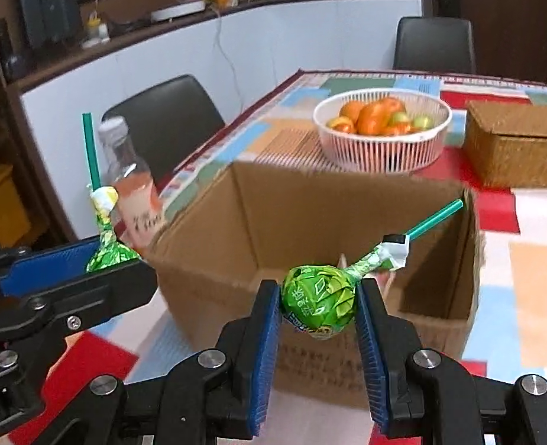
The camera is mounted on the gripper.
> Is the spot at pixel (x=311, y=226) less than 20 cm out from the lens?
no
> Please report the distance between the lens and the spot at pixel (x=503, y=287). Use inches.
13.7 in
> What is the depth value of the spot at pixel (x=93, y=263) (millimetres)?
125 mm
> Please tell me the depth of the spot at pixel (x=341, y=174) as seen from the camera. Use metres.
0.311 m
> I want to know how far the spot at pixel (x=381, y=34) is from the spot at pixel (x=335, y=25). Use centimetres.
25.9 cm
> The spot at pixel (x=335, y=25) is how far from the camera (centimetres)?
177.3 cm
